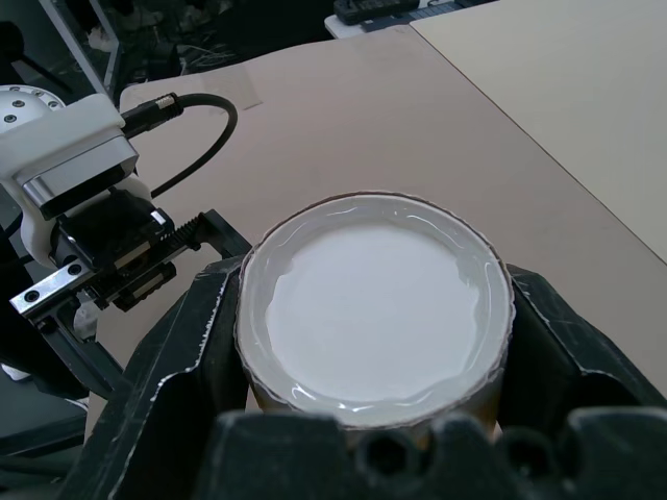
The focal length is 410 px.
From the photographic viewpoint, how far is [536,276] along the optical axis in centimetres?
7.6

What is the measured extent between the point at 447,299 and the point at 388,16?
3.322 ft

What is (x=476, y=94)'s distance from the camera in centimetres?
43.1

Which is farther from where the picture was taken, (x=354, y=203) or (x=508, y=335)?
(x=354, y=203)

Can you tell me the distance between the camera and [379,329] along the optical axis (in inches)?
2.88

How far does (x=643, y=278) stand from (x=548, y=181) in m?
0.10

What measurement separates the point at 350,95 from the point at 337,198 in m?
0.40

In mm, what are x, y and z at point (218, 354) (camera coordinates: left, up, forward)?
(18, -17, 65)

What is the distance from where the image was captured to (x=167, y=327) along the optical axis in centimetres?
6.6

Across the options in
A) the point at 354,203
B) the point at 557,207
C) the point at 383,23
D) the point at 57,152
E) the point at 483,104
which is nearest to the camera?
the point at 354,203

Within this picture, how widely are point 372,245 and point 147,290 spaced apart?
0.17 m

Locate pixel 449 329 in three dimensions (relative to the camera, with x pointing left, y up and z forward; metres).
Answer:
(-0.021, -0.014, 0.071)

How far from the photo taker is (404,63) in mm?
489

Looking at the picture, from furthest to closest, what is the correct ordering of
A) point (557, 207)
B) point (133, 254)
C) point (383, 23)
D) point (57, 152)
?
point (383, 23) → point (557, 207) → point (133, 254) → point (57, 152)

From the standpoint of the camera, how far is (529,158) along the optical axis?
1.176 feet

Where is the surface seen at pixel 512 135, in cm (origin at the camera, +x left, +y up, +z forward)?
(-17.0, 10.6, 38.1)

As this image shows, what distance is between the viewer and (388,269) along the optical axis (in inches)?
3.15

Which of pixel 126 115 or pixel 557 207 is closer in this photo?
pixel 126 115

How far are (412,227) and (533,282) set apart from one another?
0.03 metres

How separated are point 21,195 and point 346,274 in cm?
13.7

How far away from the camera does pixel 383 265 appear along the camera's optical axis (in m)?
0.08

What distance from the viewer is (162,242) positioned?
20.6 centimetres

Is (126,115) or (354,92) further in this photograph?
(354,92)
